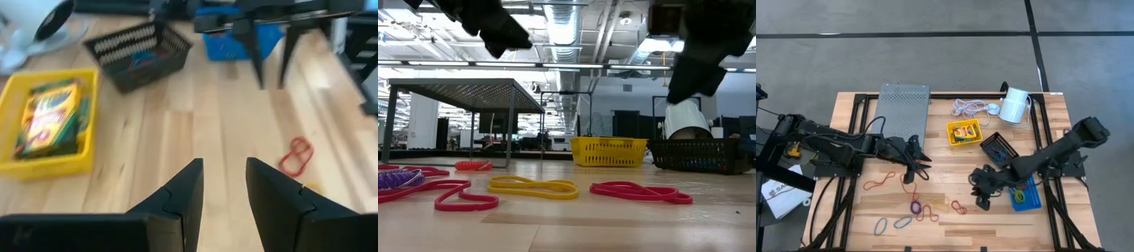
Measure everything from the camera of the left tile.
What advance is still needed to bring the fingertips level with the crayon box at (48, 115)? roughly 0.180 m
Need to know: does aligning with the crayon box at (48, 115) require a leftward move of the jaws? yes
